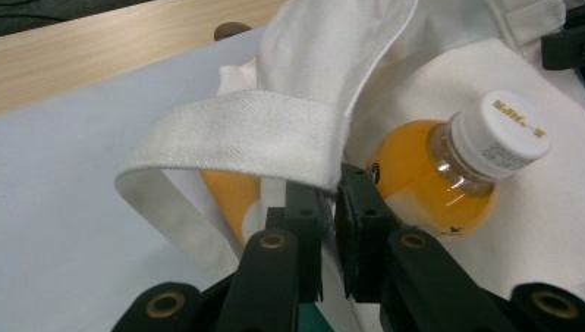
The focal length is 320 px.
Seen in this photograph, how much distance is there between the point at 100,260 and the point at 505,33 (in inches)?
11.92

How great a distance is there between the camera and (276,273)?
0.198ft

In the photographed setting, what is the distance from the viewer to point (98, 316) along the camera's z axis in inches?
7.78

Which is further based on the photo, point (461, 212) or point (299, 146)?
point (461, 212)

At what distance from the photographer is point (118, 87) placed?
0.274 m

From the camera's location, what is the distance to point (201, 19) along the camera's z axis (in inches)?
14.08

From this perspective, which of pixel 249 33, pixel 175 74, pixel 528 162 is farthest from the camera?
pixel 249 33

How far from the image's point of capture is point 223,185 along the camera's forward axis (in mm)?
225

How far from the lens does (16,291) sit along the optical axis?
19.4cm

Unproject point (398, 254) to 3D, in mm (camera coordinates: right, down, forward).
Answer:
(22, 18, 65)

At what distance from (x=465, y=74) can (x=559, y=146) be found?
0.067 meters

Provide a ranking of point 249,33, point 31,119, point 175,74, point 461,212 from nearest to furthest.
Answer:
point 461,212
point 31,119
point 175,74
point 249,33

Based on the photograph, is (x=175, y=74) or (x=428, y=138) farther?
(x=175, y=74)

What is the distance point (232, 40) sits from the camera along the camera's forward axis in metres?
0.328

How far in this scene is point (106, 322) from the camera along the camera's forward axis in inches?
7.76

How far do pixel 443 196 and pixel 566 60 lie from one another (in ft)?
0.486

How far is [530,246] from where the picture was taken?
6.70 inches

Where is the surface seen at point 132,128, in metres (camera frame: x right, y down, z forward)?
(-0.130, -0.030, 0.259)

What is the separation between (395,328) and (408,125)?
0.340ft

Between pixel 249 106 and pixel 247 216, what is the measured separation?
0.139 m

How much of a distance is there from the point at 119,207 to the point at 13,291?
0.074 meters

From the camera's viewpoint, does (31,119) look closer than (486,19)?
No

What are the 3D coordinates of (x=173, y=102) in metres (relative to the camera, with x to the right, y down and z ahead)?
(-0.104, -0.056, 0.279)
